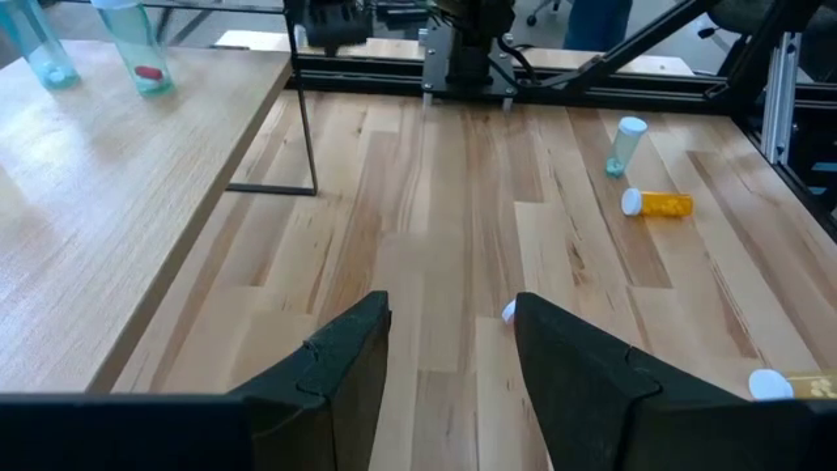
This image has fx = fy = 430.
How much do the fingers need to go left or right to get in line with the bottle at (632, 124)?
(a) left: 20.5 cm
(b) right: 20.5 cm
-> (b)
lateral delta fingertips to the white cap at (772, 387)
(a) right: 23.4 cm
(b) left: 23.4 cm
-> (a)
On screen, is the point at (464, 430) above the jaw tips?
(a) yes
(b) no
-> (b)
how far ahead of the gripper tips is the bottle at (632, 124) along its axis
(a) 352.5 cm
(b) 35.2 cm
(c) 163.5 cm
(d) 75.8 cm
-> (b)
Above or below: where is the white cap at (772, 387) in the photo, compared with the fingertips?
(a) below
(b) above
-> (a)
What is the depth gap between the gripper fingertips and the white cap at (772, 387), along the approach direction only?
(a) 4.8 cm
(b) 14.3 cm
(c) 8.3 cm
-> (b)
